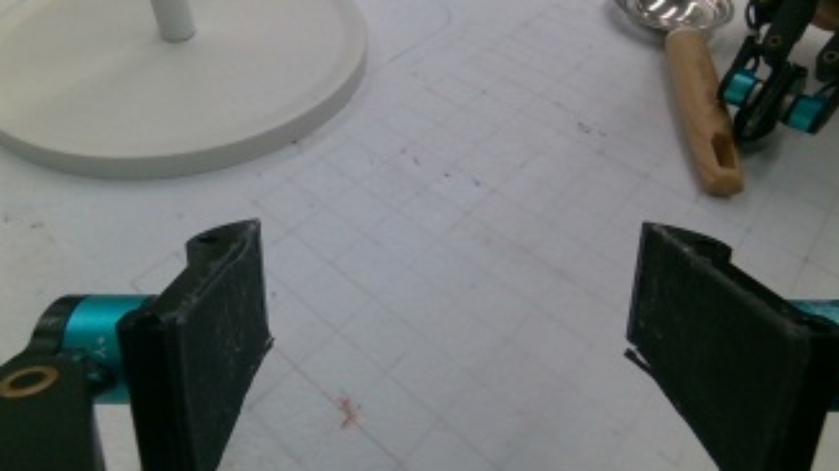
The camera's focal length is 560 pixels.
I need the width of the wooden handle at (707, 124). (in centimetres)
1.9 cm
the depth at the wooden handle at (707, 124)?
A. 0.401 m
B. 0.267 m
B. 0.267 m
